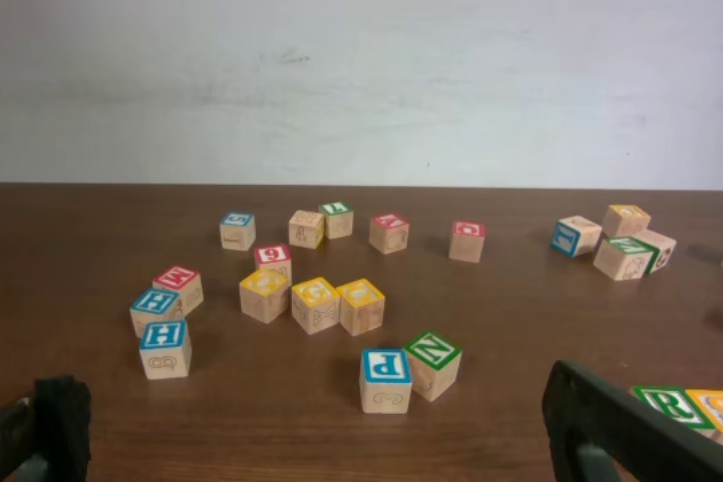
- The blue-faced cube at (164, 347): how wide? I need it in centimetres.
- Something like 3.4 centimetres.
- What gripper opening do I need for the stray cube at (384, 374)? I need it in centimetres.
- My estimate is 3.2 centimetres.
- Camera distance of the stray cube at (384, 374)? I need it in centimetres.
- It's 28.2 centimetres away.
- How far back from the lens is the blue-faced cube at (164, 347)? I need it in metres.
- Estimated at 0.303 metres.
